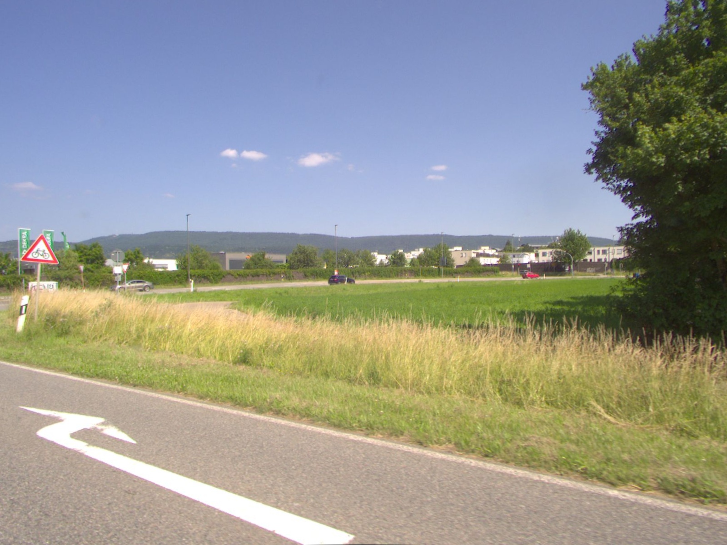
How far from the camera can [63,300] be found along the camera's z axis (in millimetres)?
14869

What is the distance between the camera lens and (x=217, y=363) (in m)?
8.45

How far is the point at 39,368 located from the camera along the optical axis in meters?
7.96

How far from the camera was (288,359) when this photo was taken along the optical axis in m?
8.39

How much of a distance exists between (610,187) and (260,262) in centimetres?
7245

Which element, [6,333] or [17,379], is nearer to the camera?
[17,379]

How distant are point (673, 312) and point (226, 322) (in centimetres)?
1117

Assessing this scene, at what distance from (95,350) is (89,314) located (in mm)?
4807

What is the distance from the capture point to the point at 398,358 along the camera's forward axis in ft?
23.6

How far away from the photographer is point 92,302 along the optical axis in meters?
13.6

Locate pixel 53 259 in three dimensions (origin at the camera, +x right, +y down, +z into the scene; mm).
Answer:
(-8321, -326, 11900)

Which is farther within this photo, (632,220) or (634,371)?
(632,220)

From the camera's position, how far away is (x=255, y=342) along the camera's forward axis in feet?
29.5

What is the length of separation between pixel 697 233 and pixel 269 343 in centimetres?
960

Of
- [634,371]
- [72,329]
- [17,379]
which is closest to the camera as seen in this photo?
[634,371]

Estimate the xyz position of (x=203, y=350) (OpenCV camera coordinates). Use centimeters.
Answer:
(-331, 155, 914)

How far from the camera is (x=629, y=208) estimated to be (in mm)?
11261

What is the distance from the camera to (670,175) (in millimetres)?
9220

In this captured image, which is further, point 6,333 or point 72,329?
point 72,329

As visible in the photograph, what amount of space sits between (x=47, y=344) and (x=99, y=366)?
3.53m

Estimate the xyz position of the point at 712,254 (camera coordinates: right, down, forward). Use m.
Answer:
(8.52, -0.43, 10.98)

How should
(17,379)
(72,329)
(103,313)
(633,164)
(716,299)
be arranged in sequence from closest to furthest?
(17,379) → (633,164) → (716,299) → (72,329) → (103,313)

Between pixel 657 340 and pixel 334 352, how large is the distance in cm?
919
